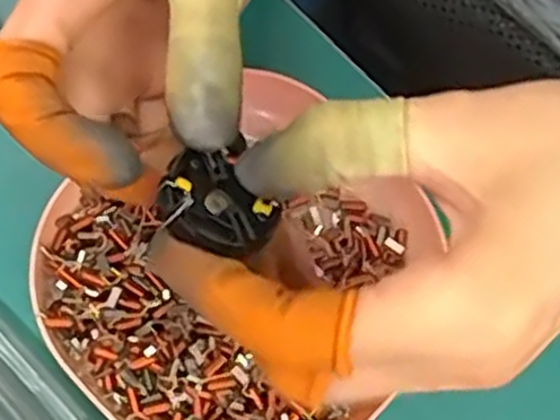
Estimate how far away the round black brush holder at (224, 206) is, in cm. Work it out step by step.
Opposite edges: (239, 132), (239, 261)
Physical size ≈ 3.3 cm
Size in the image = 261 − 132 = 129 px
Focal length ≈ 810 px
Depth = focal length × physical size / size in the image = 810 × 3.3 / 129 = 20.7 cm
